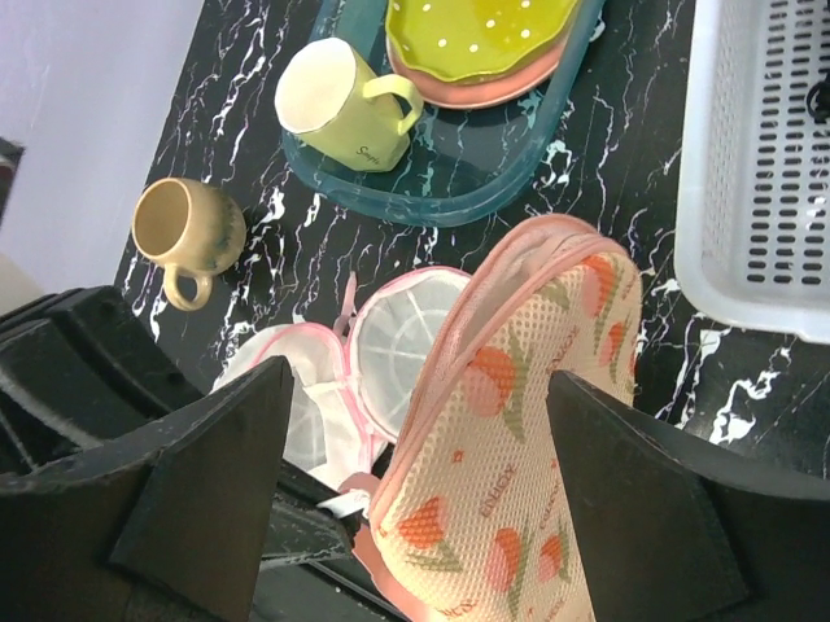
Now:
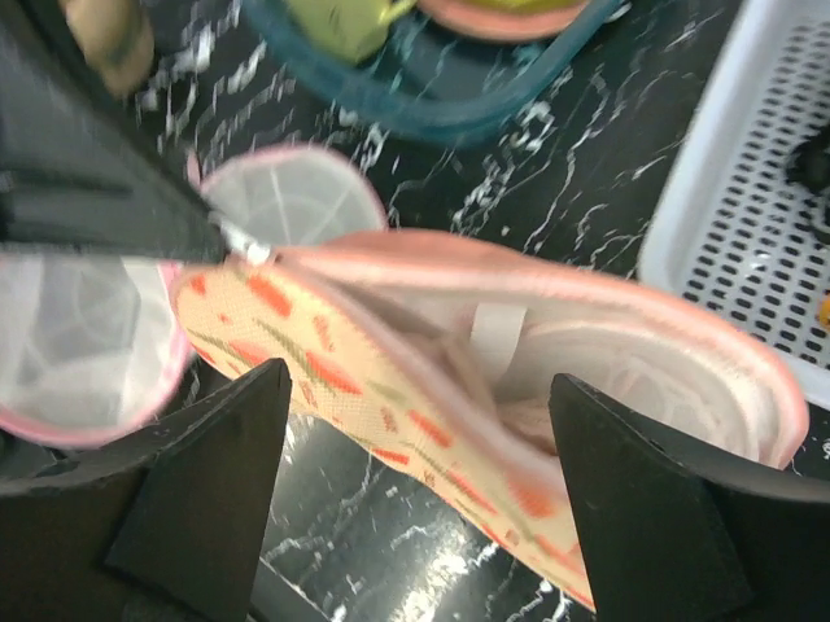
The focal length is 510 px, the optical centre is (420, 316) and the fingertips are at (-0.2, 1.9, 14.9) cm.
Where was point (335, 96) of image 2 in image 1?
[384, 214]
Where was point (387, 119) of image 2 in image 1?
[431, 218]
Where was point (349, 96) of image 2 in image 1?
[395, 209]
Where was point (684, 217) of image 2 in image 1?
[704, 214]
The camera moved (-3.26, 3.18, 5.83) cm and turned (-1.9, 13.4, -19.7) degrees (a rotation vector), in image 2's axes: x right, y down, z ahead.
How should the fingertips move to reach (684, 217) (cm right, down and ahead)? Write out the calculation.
Same point in image 1: (704, 214)
Lens distortion: small
With the camera's turn undone = (704, 214) rotated by (1.9, -13.4, 19.7) degrees = (584, 281)
Parallax in x = 584 - 684 = -100 px
Pixels from centre = 584 - 420 = 164 px
Depth = (focal length × move right - pixels from centre × move ahead) / parallax = (510 × (-3.26) - 164 × 5.83) / (-100) = (-1662.6 - 956.12) / (-100) = -2618.72 / (-100) = 26.2 cm
Right of the camera ≈ 13.7 cm
Down from the camera ≈ -5.2 cm
From the fingertips = (right, down, depth) - fingertips = (13.7, -5.2, 26.2) - (-0.2, 1.9, 14.9) = (13.9, -7.1, 11.3) cm
If I closed now, would that point be between the fingertips? no
